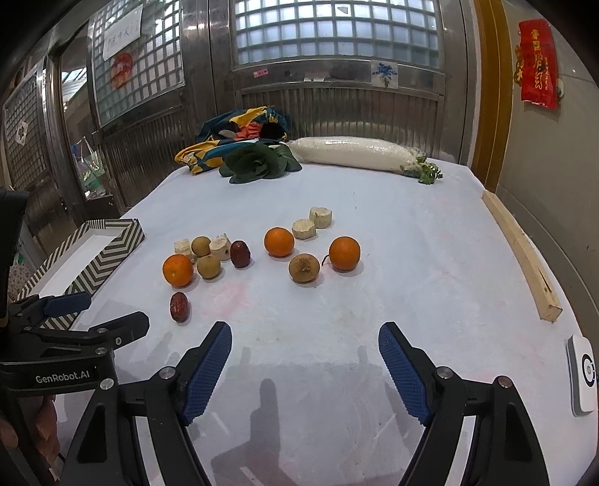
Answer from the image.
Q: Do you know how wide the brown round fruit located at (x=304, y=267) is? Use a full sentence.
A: To fit around the brown round fruit located at (x=304, y=267), the fingers should spread 2.8 cm.
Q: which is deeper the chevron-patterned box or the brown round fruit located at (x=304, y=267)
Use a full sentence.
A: Given the chevron-patterned box and the brown round fruit located at (x=304, y=267), the farther one from the lens is the chevron-patterned box.
